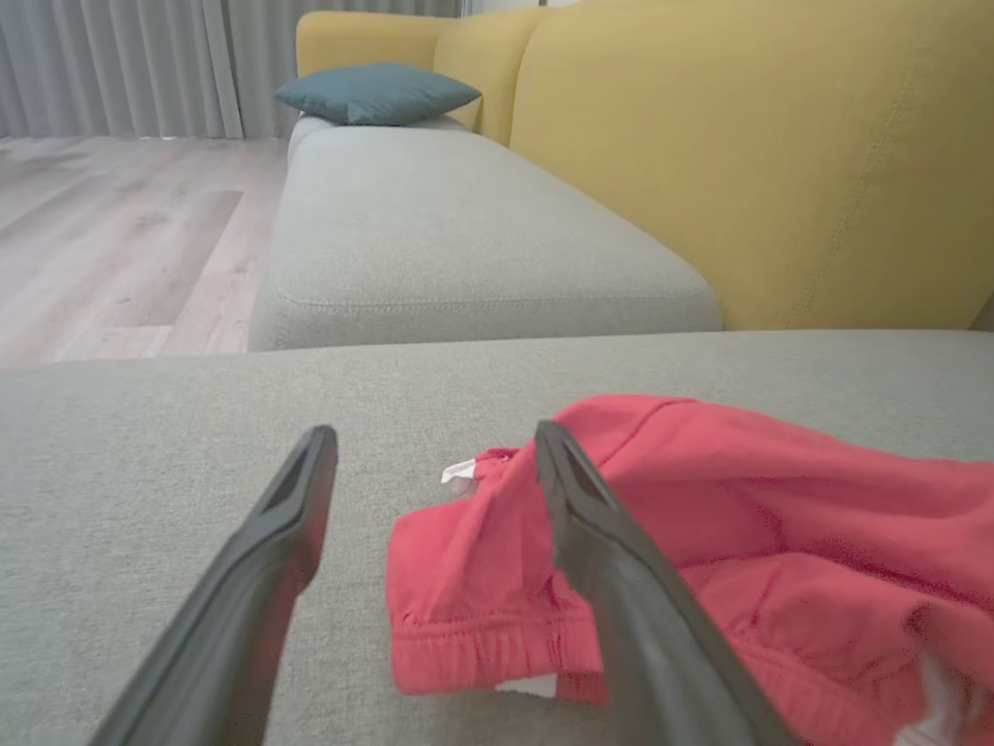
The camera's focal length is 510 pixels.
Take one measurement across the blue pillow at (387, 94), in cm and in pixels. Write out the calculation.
True size ~ 65.4 cm
Edges: (275, 94), (479, 94)
Size in pixels = 479 - 275 = 204 px
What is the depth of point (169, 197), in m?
2.027
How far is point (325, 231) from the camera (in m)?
0.632
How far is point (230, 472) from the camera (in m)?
0.251
